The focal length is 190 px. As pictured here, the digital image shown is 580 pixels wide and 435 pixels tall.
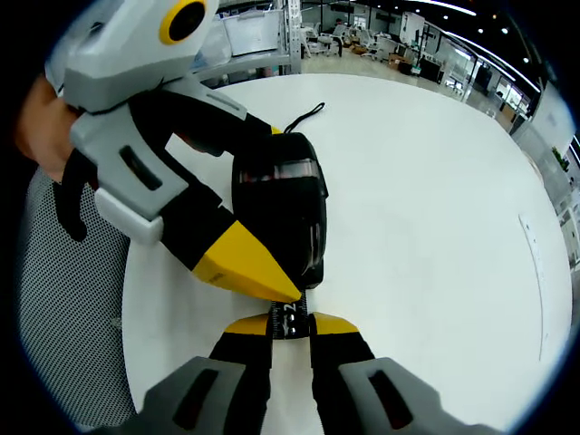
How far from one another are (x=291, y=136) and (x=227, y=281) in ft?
0.245

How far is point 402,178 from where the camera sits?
18.2 cm

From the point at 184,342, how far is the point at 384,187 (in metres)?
0.232

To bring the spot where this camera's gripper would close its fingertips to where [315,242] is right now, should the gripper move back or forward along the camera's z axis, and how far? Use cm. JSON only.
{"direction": "back", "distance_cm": 4.1}

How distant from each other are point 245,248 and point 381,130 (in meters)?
0.254

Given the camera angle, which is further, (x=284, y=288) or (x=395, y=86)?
(x=395, y=86)

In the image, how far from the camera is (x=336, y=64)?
2.483 m

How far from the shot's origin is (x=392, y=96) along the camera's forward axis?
0.296 m

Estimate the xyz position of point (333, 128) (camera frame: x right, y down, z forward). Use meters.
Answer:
(0.053, -0.126, 0.228)

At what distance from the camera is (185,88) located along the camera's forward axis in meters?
0.087

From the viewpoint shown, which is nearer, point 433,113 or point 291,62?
point 433,113

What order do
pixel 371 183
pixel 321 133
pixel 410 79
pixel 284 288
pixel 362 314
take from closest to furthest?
pixel 284 288, pixel 362 314, pixel 371 183, pixel 321 133, pixel 410 79

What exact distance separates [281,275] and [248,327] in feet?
0.116

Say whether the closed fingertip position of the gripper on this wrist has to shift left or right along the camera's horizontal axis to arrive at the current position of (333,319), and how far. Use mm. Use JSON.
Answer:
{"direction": "right", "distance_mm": 18}

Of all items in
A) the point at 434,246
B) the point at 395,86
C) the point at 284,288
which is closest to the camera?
the point at 284,288

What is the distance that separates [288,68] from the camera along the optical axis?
674mm

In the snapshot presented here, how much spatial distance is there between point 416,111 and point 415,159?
175mm

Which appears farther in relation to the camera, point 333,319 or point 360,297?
point 360,297

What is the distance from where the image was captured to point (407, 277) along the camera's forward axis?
132mm

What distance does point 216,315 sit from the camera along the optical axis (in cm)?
12.6

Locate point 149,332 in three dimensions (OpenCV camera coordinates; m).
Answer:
(-0.129, 0.098, 0.115)

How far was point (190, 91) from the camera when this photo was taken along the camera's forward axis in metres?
0.090

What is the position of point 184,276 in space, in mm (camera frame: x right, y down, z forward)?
(-93, 46, 142)

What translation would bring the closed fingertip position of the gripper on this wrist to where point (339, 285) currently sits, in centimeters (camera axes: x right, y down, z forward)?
(3.1, -1.6, 0.9)

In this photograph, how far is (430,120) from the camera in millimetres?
256

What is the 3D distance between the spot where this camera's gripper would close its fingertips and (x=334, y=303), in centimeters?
2.7

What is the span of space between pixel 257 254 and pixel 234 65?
968 mm
